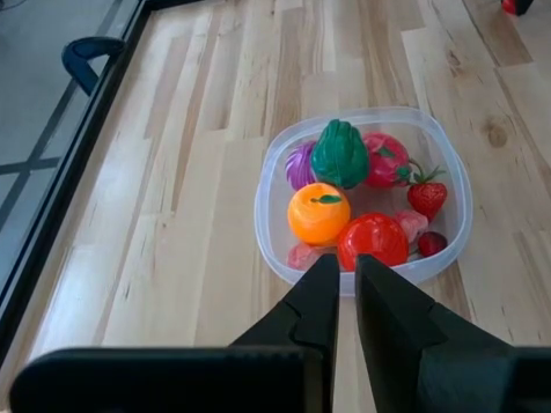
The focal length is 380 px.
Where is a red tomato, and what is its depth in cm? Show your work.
Position in the image: (370, 235)
Endpoints: (338, 244), (404, 236)
Apparent size = sqrt((404 - 338)^2 + (244 - 236)^2) = 66 px
Actual size ≈ 5.0 cm
Distance from the camera = focal length * actual size / apparent size = 380 * 5.0 / 66 = 28.8 cm
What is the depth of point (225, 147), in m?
0.434
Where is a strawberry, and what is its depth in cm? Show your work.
Position in the image: (433, 241)
Endpoints: (417, 247), (445, 238)
Apparent size = sqrt((445 - 417)^2 + (247 - 238)^2) = 29 px
Actual size ≈ 2.4 cm
Distance from the camera = focal length * actual size / apparent size = 380 * 2.4 / 29 = 31.4 cm
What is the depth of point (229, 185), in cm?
40.0
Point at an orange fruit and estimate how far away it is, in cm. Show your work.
Position in the image: (320, 205)
Endpoints: (304, 240), (331, 187)
Apparent size = sqrt((331 - 304)^2 + (240 - 187)^2) = 59 px
Actual size ≈ 4.7 cm
Distance from the camera = focal length * actual size / apparent size = 380 * 4.7 / 59 = 30.3 cm
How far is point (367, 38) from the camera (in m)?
0.500
